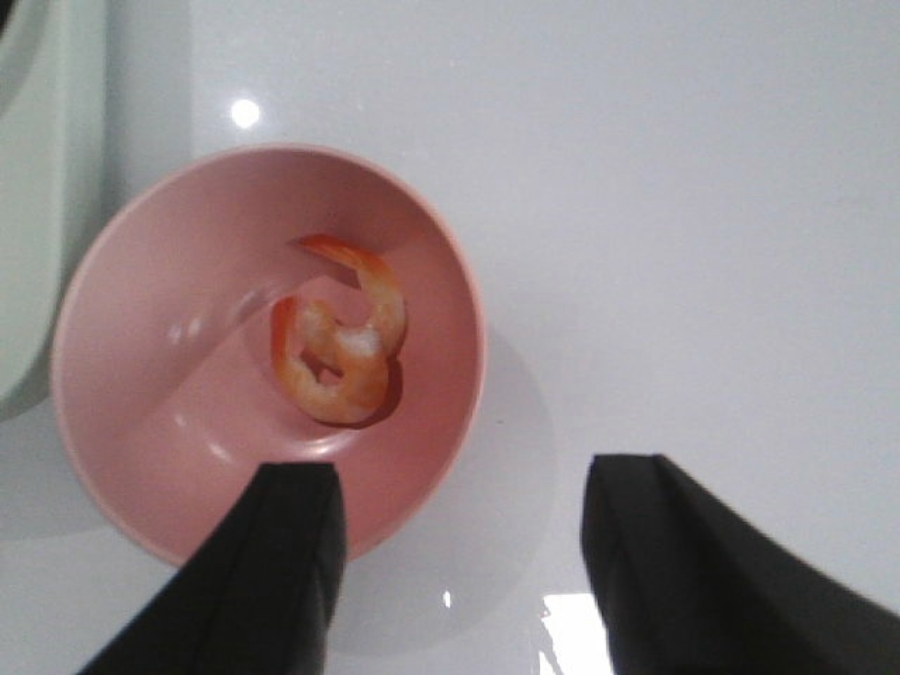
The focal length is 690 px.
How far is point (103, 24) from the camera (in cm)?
27.0
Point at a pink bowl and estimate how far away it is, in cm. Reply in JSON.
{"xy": [173, 407], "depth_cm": 24.4}
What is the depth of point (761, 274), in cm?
26.8
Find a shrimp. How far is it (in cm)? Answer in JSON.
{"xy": [357, 352], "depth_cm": 24.4}
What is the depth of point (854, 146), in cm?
27.6
